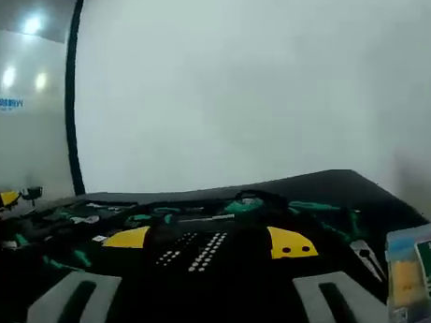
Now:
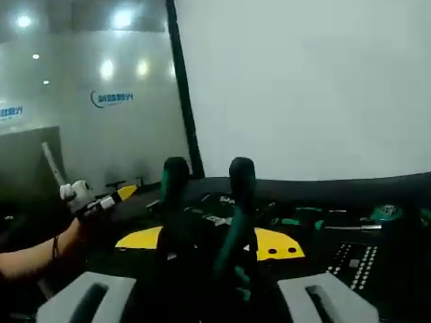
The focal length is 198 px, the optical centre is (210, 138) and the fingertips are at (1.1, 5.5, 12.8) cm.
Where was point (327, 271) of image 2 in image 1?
[166, 255]
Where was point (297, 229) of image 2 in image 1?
[149, 223]
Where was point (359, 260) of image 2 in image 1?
[204, 245]
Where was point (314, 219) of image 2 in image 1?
[165, 214]
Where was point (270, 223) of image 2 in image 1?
[126, 220]
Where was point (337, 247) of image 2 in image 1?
[180, 235]
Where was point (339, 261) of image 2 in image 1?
[181, 247]
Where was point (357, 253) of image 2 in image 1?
[203, 239]
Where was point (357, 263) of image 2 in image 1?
[201, 248]
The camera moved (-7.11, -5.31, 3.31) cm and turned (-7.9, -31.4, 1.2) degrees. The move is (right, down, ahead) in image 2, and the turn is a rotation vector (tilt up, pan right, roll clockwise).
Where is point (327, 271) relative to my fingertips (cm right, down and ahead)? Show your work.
Same point in image 1: (166, 255)
Lens distortion: too large to triangulate
Depth ≈ 15.3 cm
Right of the camera ≈ 12.9 cm
Down from the camera ≈ 14.7 cm
Offset = (right, down, depth) - fingertips = (12.9, 14.7, 15.3) - (1.1, 5.5, 12.8) = (11.8, 9.2, 2.5) cm
If I closed now, would that point be between the fingertips? no
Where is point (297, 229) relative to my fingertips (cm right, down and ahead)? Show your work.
Same point in image 1: (149, 223)
Lens distortion: too large to triangulate
Depth ≈ 26.9 cm
Right of the camera ≈ 13.9 cm
Down from the camera ≈ 14.6 cm
Offset = (right, down, depth) - fingertips = (13.9, 14.6, 26.9) - (1.1, 5.5, 12.8) = (12.8, 9.1, 14.1) cm
If I closed now, would that point be between the fingertips? no
